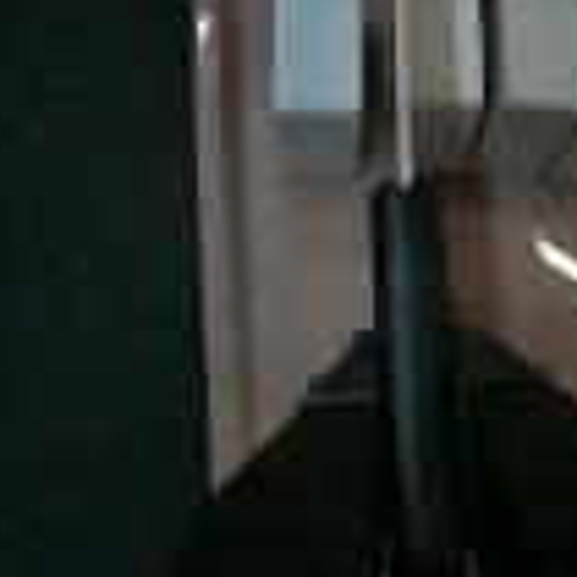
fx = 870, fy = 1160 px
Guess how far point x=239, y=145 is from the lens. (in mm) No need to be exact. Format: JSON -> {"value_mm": 230}
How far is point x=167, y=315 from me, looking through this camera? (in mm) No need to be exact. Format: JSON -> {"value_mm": 229}
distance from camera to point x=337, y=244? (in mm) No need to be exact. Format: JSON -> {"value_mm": 230}
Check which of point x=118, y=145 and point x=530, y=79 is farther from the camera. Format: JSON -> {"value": "point x=118, y=145"}
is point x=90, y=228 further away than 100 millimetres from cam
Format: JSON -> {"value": true}
